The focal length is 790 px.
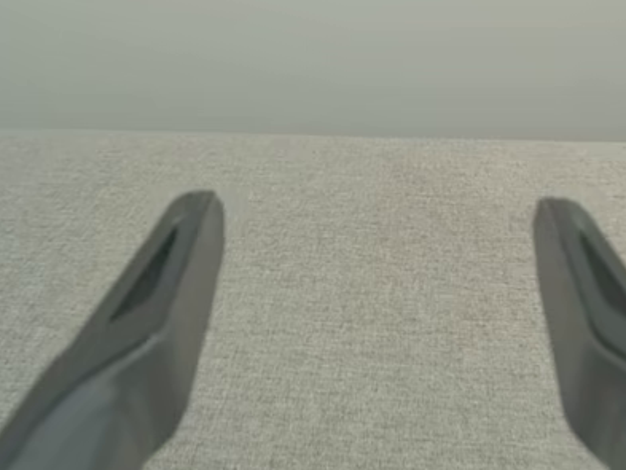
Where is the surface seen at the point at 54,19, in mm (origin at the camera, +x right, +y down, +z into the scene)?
(-219, -183, 659)

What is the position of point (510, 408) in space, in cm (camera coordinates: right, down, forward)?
(6.8, 5.9, 27.6)

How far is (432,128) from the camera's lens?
0.63 metres

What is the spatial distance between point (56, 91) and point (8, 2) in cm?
8.7

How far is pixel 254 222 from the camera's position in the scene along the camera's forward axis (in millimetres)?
373

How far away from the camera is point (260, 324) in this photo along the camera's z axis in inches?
12.32

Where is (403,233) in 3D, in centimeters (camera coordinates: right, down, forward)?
(4.2, -0.1, 35.9)

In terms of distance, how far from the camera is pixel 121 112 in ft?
2.29

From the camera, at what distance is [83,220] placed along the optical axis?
0.38 m

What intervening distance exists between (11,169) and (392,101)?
0.31m

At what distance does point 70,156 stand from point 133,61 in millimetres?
250

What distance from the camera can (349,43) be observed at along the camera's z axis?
1.988ft

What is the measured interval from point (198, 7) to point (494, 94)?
0.25 metres

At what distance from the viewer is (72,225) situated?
0.38m

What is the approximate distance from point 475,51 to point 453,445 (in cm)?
38.9

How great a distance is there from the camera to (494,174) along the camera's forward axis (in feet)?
1.33

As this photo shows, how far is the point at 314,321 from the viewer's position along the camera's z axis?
313mm

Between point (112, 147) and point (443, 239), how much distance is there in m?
0.20
